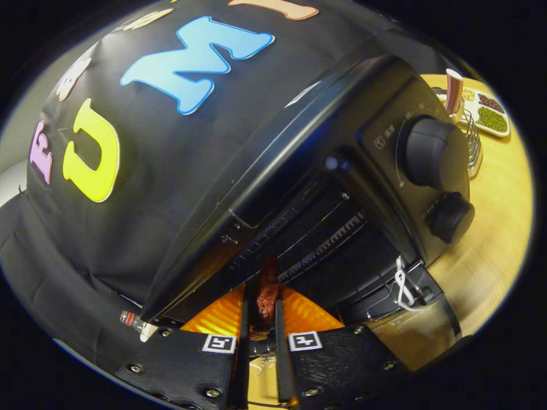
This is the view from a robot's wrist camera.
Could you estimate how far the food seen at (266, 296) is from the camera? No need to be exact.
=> 0.10 metres
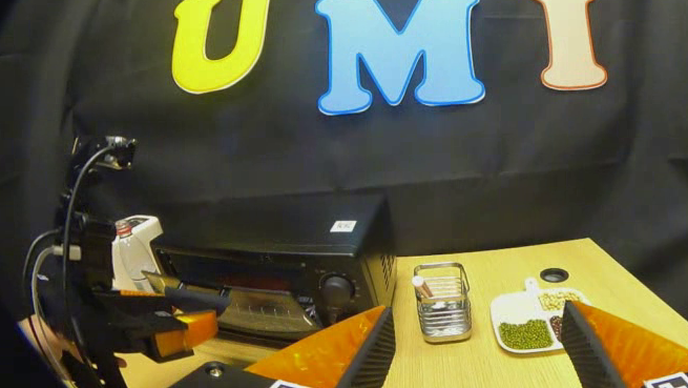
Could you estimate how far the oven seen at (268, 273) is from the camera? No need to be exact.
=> 0.40 metres
